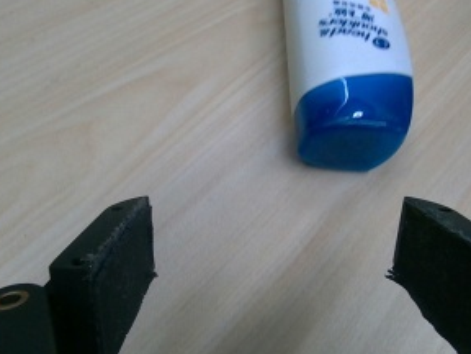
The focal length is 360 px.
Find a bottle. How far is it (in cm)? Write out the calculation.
Location: (349, 51)
Edge pixels: (289, 86), (411, 78)
Size in the image = √((411 - 289)² + (86 - 78)²) = 122 px
Physical size ≈ 5.1 cm
Depth = focal length × physical size / size in the image = 360 × 5.1 / 122 = 15.0 cm
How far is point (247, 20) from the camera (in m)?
0.206
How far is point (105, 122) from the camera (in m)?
0.164
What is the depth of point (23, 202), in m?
0.143
